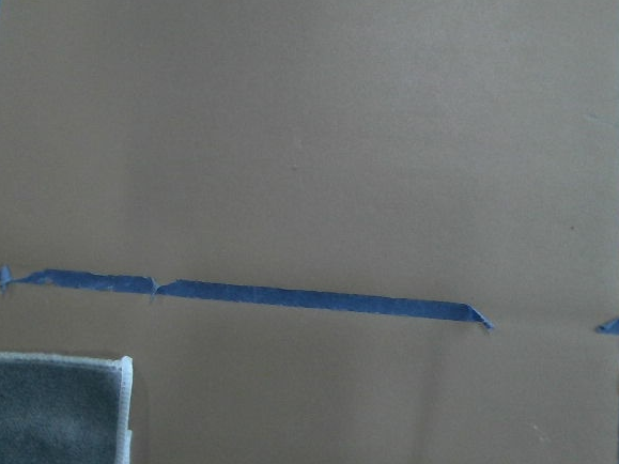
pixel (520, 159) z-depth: 28.6 centimeters.
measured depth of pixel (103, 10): 31.6 centimeters.
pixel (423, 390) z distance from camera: 27.7 centimeters.
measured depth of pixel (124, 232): 30.0 centimeters.
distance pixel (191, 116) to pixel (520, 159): 19.9 centimeters.
